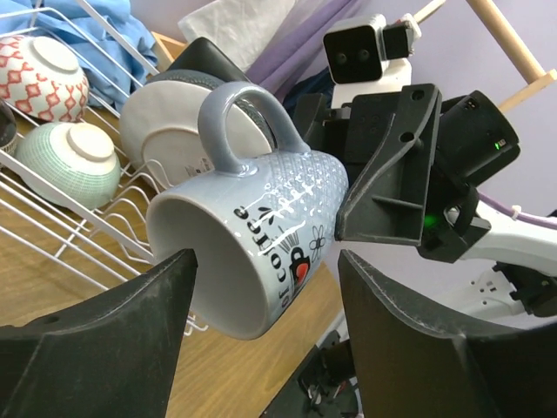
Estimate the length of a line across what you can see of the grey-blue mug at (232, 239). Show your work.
Physical span ≈ 9.4 cm
Opposite edges: (196, 314), (291, 121)
Span in pixels = √((291 - 196)² + (314 - 121)²) = 215 px
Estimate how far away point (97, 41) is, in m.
0.487
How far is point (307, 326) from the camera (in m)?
0.660
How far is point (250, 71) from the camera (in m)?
0.634
